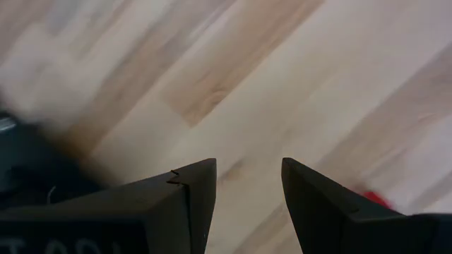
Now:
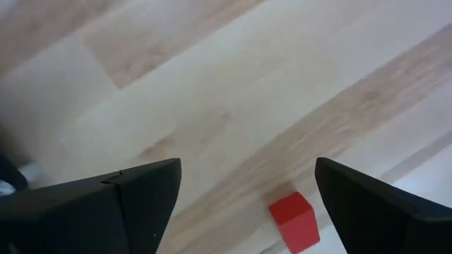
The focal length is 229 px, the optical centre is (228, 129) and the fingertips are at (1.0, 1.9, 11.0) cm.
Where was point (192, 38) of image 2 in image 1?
[247, 68]
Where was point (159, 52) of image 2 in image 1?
[220, 88]
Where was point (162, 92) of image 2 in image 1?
[229, 121]
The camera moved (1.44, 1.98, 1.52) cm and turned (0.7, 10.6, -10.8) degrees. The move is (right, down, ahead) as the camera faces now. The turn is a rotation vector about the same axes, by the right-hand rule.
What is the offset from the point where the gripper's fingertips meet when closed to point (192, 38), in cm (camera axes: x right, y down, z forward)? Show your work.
Same point in image 1: (247, 68)
Lens distortion: small
With the camera's turn undone = (247, 68) rotated by (-0.7, -10.6, 10.8) degrees = (216, 72)
Disparity in y = 72 - 38 = 34 px
Pixels from centre = 72 - 129 = -57 px
Depth = (focal length × move down - pixels from centre × move ahead) / disparity = (229 × 1.98 - (-57) × 1.52) / 34 = (453.42 - (-86.64)) / 34 = 540.06 / 34 = 15.9 cm
Right of the camera = (x - centre x) × depth / focal length = (192 - 228) × 15.9 / 229 = -2.5 cm
Down from the camera = (y - centre y) × depth / focal length = (38 - 129) × 15.9 / 229 = -6.3 cm
From the fingertips = (right, down, depth) - fingertips = (-2.5, -6.3, 15.9) - (1.0, 1.9, 11.0) = (-3.5, -8.2, 4.9) cm
Between the fingers? no
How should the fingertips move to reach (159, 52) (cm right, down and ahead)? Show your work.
Same point in image 1: (220, 88)
Lens distortion: small
With the camera's turn undone = (220, 88) rotated by (-0.7, -10.6, 10.8) degrees = (185, 85)
Disparity in y = 85 - 52 = 33 px
Pixels from centre = 85 - 129 = -44 px
Depth = (focal length × move down - pixels from centre × move ahead) / disparity = (229 × 1.98 - (-44) × 1.52) / 33 = (453.42 - (-66.88)) / 33 = 520.3 / 33 = 15.8 cm
Right of the camera = (x - centre x) × depth / focal length = (159 - 228) × 15.8 / 229 = -4.8 cm
Down from the camera = (y - centre y) × depth / focal length = (52 - 129) × 15.8 / 229 = -5.3 cm
From the fingertips = (right, down, depth) - fingertips = (-4.8, -5.3, 15.8) - (1.0, 1.9, 11.0) = (-5.8, -7.2, 4.8) cm
Between the fingers? no
